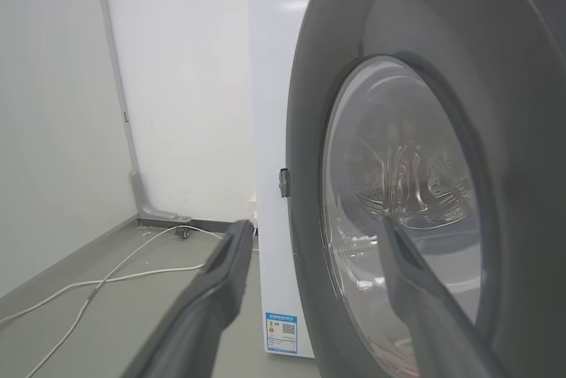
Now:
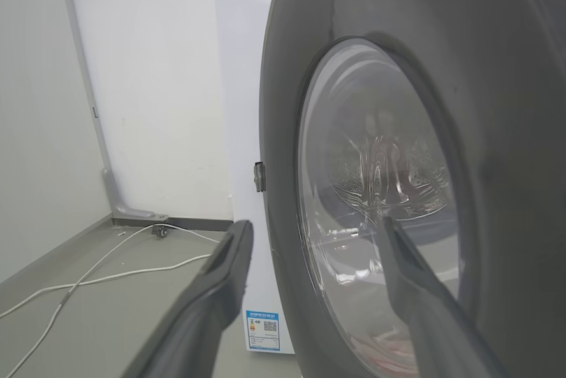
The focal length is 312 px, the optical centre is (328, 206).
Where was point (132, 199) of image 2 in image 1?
[158, 201]
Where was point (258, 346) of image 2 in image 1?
[276, 348]
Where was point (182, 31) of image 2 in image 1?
[211, 41]
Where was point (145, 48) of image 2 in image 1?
[175, 57]
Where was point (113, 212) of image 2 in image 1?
[139, 213]
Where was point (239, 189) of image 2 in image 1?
[264, 195]
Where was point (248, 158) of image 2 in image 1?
[274, 165]
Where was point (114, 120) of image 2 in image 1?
[144, 124]
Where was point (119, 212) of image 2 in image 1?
[145, 213]
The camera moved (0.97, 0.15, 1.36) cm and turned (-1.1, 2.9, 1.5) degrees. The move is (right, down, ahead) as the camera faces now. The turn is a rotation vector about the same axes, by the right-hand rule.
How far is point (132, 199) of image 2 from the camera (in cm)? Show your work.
Match in image 1: (158, 201)
Lens distortion: small
With the camera's turn undone = (158, 201) rotated by (1.1, -2.9, -1.5) degrees = (137, 200)
Shift in x = 137 − 132 = 5 px, too small to triangulate
Depth ≈ 121.1 cm
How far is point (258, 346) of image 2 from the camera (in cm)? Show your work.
Match in image 1: (276, 348)
Lens distortion: small
With the camera's turn undone = (276, 348) rotated by (1.1, -2.9, -1.5) degrees = (264, 344)
Shift in x = 264 − 258 = 6 px, too small to triangulate
Depth ≈ 69.1 cm
